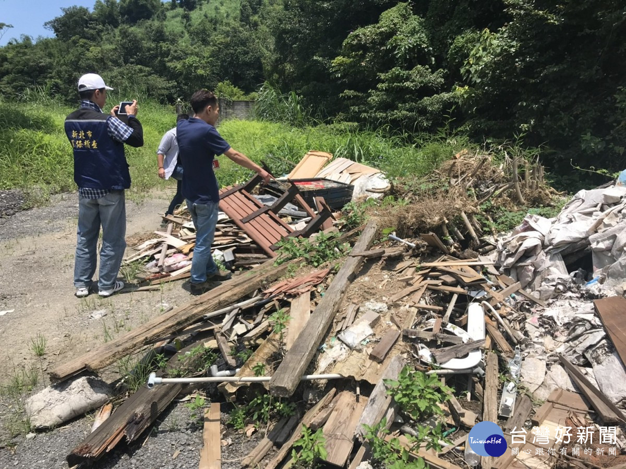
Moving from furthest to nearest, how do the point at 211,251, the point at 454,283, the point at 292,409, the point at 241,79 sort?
1. the point at 241,79
2. the point at 211,251
3. the point at 454,283
4. the point at 292,409

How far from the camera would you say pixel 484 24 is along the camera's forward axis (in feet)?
38.2

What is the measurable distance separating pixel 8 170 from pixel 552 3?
1285 centimetres

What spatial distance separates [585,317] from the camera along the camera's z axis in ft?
12.3

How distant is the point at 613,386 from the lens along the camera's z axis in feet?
10.5

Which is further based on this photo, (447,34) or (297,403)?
(447,34)

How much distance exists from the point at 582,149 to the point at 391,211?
16.7 ft

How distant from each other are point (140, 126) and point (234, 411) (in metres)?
3.26

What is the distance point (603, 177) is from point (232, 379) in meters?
8.16

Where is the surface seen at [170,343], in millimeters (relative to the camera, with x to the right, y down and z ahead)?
(-1340, 1024, 3914)

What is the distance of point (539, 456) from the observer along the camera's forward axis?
2.85m

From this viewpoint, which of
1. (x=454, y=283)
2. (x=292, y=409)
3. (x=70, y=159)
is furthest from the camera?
(x=70, y=159)

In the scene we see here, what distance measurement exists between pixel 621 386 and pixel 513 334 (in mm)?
867

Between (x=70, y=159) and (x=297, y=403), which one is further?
(x=70, y=159)

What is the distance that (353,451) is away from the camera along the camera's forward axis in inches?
114

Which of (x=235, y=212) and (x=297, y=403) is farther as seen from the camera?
(x=235, y=212)

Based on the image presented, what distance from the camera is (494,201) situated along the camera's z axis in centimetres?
588

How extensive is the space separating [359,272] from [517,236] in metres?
1.85

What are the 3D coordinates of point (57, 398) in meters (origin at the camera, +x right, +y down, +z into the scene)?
(-1.96, 1.26, 3.20)

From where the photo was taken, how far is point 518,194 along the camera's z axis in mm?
6090

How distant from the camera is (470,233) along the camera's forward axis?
202 inches

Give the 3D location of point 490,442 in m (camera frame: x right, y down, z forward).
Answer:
(1.23, 1.44, 2.88)

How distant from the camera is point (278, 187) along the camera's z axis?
7.13 m
